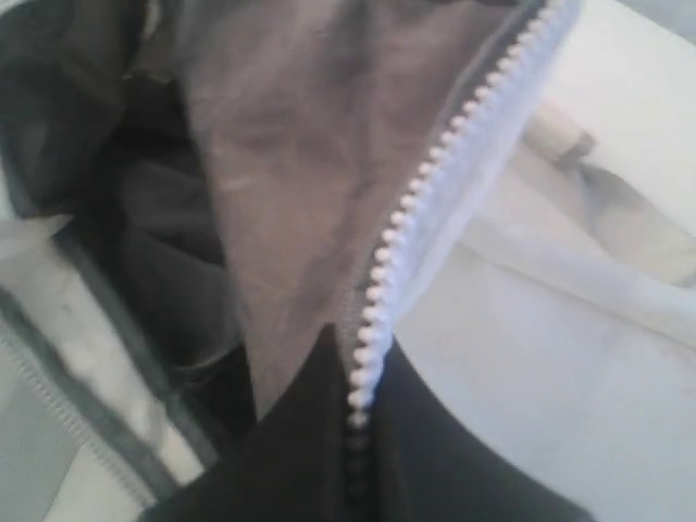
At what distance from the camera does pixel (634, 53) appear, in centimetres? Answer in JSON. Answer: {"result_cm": 36.7}
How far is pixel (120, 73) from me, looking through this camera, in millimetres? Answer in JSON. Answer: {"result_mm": 252}
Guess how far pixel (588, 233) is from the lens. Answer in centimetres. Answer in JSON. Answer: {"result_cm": 32.5}
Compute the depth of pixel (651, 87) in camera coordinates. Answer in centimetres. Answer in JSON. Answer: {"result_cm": 35.8}
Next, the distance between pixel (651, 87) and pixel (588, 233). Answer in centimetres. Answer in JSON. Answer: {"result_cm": 11.6}
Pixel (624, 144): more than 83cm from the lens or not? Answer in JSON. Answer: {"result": false}
